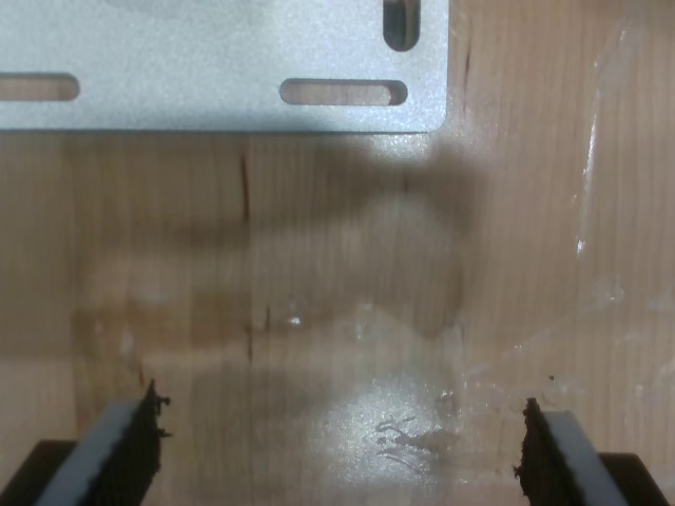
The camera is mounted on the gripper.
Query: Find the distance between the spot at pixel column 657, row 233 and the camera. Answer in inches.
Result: 7.3 inches
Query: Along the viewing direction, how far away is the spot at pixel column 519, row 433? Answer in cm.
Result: 18.9 centimetres
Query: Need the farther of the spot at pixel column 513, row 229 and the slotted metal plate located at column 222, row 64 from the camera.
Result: the spot at pixel column 513, row 229
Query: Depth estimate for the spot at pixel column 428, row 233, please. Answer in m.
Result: 0.174 metres
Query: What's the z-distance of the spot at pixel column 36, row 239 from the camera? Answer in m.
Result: 0.159 metres
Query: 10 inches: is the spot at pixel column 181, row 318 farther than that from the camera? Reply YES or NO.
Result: NO
